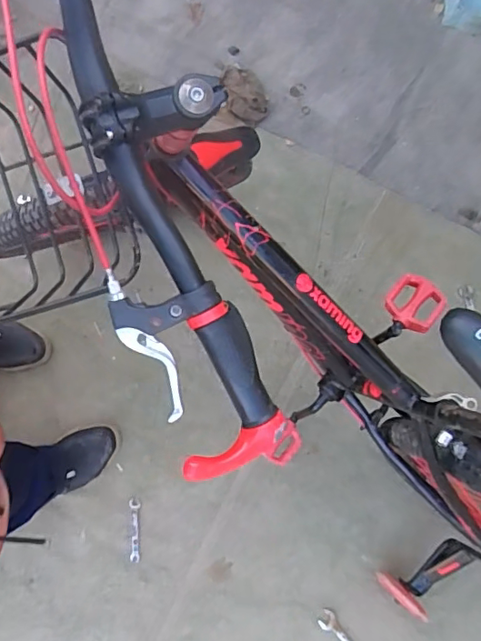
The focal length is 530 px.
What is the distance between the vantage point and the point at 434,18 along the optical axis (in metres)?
1.248

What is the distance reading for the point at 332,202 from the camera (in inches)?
47.57

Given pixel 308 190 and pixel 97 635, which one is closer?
pixel 97 635

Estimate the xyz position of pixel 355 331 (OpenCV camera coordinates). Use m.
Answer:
(0.134, 0.011, 0.646)

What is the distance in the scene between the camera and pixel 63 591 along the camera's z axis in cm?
104.5

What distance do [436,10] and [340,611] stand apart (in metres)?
1.328

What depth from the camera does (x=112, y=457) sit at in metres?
1.099

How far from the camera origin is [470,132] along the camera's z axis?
122.7 centimetres

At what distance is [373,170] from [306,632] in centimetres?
95.7

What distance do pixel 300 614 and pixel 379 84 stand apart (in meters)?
1.141

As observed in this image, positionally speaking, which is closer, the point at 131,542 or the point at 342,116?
the point at 131,542

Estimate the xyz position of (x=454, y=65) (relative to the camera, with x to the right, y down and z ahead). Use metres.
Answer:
(0.497, -0.601, 1.238)

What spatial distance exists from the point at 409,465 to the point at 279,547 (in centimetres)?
36.8

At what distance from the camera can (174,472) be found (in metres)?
1.125

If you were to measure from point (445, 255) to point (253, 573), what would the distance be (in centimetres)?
77.5

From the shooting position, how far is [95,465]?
105.0cm

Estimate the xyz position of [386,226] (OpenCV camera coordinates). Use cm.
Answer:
(32.6, -21.5, 121.2)

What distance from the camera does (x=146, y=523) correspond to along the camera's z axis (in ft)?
3.579

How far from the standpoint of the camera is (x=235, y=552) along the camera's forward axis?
3.591 ft

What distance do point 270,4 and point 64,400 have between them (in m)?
1.060
